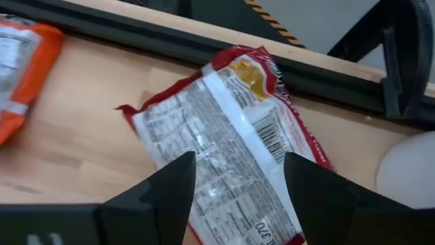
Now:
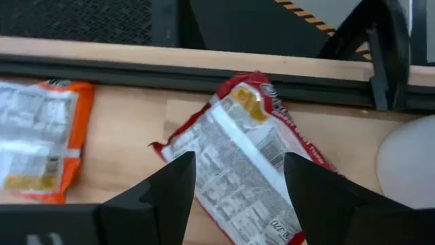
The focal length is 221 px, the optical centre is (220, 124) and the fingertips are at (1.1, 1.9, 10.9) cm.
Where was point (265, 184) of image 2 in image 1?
[257, 172]
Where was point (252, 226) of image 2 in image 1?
[232, 226]
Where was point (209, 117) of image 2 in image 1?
[200, 84]
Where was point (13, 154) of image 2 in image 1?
out of view
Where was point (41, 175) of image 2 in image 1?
out of view
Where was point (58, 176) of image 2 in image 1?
out of view
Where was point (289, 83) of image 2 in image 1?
[293, 70]
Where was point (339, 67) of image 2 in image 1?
[347, 67]
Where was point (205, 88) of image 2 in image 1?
[197, 57]
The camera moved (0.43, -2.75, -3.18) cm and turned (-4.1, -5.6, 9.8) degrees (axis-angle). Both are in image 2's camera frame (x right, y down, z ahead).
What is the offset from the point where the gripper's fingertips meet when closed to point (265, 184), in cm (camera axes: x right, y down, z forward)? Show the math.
In image 1: (257, 172)
Lens distortion: small
Corrected for the turn = (257, 172) rotated by (4.1, 5.6, -9.8) degrees = (285, 148)
Shift in y = 148 - 184 = -36 px
Pixels from centre = 148 - 124 = 24 px
Depth = (focal length · move down - pixels from centre · move ahead) / shift = (221 · (-2.75) - 24 · (-3.18)) / (-36) = (-607.75 - (-76.32)) / (-36) = -531.43 / (-36) = 14.8 cm
Right of the camera = (x - centre x) · depth / focal length = (265 - 220) · 14.8 / 221 = 3.0 cm
Down from the camera = (y - centre y) · depth / focal length = (184 - 124) · 14.8 / 221 = 4.0 cm
From the fingertips = (right, down, depth) - fingertips = (3.0, 4.0, 14.8) - (1.1, 1.9, 10.9) = (1.9, 2.1, 3.9) cm
If I closed now, would that point be between the fingertips? no
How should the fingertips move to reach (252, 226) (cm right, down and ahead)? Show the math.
In image 1: (232, 226)
Lens distortion: small
Corrected for the turn = (232, 226) rotated by (4.1, 5.6, -9.8) degrees = (269, 203)
Shift in y = 203 - 226 = -23 px
Pixels from centre = 203 - 124 = 79 px
Depth = (focal length · move down - pixels from centre · move ahead) / shift = (221 · (-2.75) - 79 · (-3.18)) / (-23) = (-607.75 - (-251.22)) / (-23) = -356.53 / (-23) = 15.5 cm
Right of the camera = (x - centre x) · depth / focal length = (252 - 220) · 15.5 / 221 = 2.2 cm
Down from the camera = (y - centre y) · depth / focal length = (226 - 124) · 15.5 / 221 = 7.2 cm
From the fingertips = (right, down, depth) - fingertips = (2.2, 7.2, 15.5) - (1.1, 1.9, 10.9) = (1.1, 5.3, 4.6) cm
If I closed now, would that point be between the fingertips? no
